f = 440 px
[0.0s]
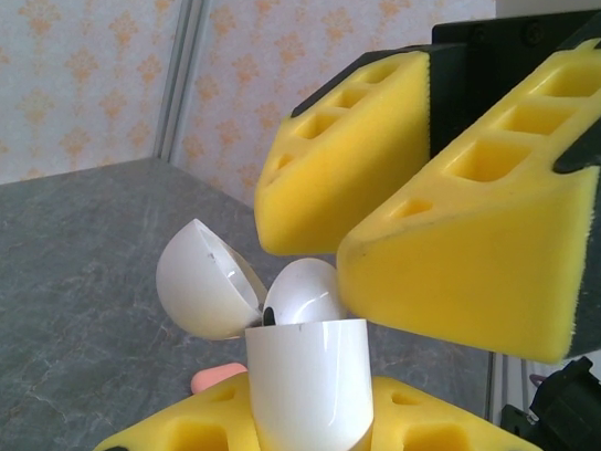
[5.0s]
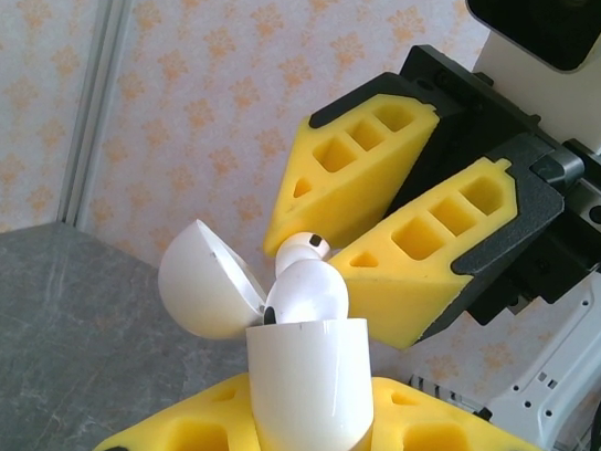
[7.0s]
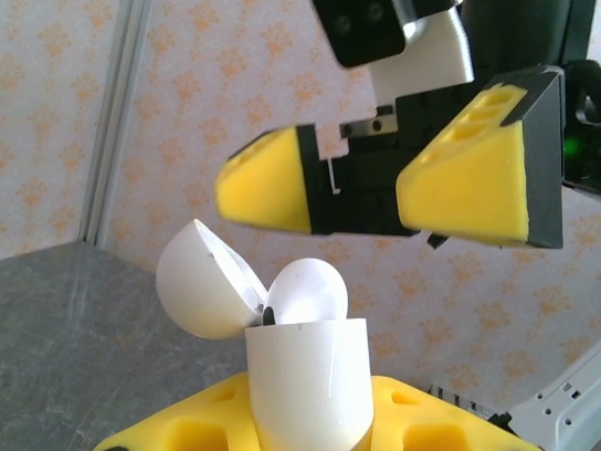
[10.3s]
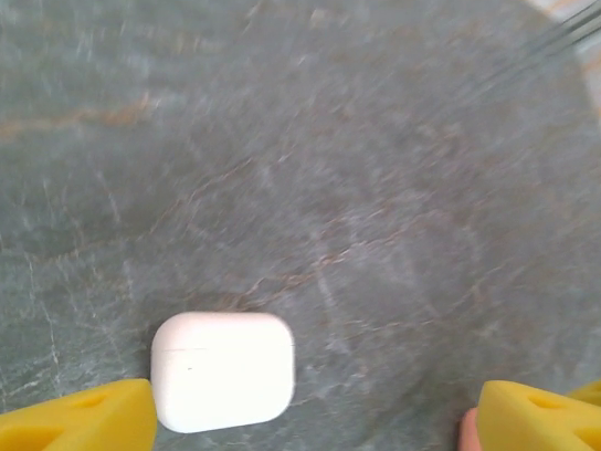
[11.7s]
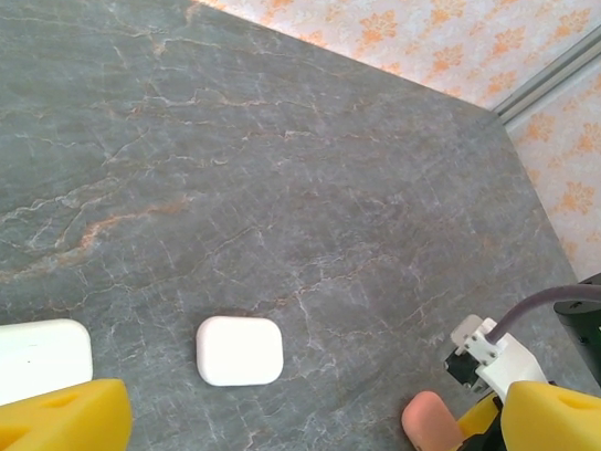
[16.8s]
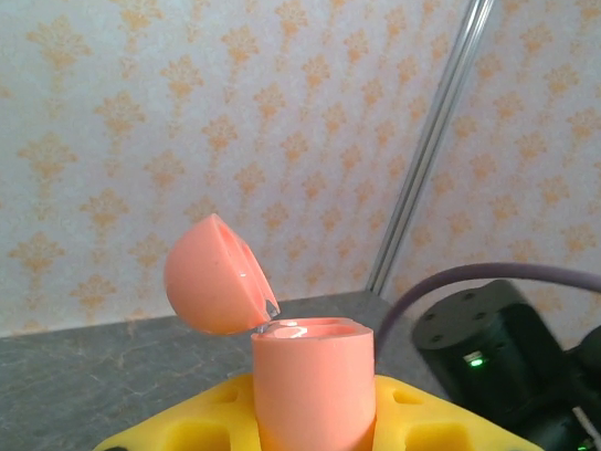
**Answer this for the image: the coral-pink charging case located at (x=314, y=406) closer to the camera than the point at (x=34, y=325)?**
Yes.

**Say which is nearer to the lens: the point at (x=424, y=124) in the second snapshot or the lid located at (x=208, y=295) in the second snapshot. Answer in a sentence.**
From the camera's viewpoint, the closer of the point at (x=424, y=124) in the second snapshot and the lid located at (x=208, y=295) in the second snapshot is the lid located at (x=208, y=295) in the second snapshot.

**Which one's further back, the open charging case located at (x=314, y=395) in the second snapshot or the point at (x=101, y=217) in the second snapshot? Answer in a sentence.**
Of the open charging case located at (x=314, y=395) in the second snapshot and the point at (x=101, y=217) in the second snapshot, the more remote from the camera is the point at (x=101, y=217) in the second snapshot.

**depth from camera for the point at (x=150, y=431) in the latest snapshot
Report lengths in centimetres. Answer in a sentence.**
From the look of it, the point at (x=150, y=431) in the latest snapshot is 6.6 cm from the camera.

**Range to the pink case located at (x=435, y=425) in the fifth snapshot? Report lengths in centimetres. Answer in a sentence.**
The pink case located at (x=435, y=425) in the fifth snapshot has a depth from the camera of 33.5 cm.

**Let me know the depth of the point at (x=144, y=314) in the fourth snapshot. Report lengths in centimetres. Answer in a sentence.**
The camera sees the point at (x=144, y=314) in the fourth snapshot at a depth of 17.3 cm.

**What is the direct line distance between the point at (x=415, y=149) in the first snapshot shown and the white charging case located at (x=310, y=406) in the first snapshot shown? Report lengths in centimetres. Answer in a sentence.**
The 3D distance between the point at (x=415, y=149) in the first snapshot shown and the white charging case located at (x=310, y=406) in the first snapshot shown comes to 7.4 cm.

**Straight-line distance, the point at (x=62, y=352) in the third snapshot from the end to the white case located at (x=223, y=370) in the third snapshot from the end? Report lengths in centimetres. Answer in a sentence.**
The point at (x=62, y=352) in the third snapshot from the end and the white case located at (x=223, y=370) in the third snapshot from the end are 5.7 cm apart.

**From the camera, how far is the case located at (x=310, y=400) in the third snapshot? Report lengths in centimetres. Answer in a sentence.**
The camera sees the case located at (x=310, y=400) in the third snapshot at a depth of 6.4 cm.

